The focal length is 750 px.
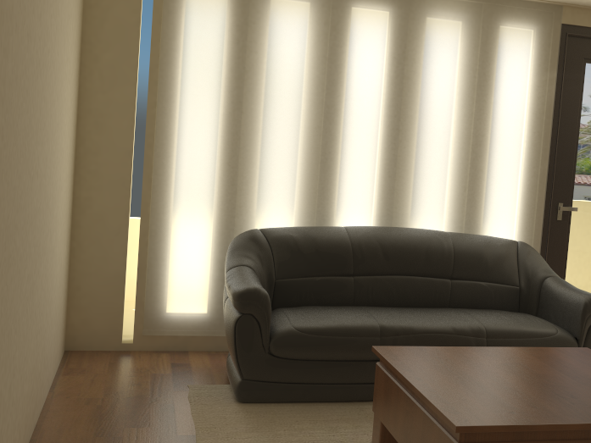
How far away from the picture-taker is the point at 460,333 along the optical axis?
434 centimetres

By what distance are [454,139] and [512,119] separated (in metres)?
0.48

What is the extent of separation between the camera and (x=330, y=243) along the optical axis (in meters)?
4.80

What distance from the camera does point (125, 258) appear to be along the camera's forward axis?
498 centimetres

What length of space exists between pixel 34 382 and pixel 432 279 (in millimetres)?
2521

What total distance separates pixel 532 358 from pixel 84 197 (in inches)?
115

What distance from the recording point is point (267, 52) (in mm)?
4974

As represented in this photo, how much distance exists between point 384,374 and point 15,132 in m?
1.93

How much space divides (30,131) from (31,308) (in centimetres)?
81

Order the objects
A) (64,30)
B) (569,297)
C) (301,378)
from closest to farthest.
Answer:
(64,30)
(301,378)
(569,297)

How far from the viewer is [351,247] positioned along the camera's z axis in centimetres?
482

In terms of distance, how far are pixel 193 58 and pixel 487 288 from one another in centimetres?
246

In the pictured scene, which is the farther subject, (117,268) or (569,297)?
(117,268)

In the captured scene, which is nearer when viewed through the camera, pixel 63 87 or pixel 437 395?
pixel 437 395

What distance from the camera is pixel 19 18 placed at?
8.46 ft

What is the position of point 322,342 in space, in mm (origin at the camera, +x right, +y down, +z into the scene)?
(152, 668, 4171)

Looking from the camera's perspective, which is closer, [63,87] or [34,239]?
[34,239]

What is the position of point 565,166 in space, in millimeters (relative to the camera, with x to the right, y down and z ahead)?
(2024, -412, 5521)

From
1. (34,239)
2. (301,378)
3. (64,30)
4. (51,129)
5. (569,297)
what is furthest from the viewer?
(569,297)

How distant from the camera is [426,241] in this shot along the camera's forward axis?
4.95 m

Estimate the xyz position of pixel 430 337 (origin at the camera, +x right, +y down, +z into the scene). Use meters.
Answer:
(0.77, 0.67, 4.29)

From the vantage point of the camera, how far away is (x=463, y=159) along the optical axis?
17.4 feet

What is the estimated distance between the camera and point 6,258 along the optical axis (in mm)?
2626
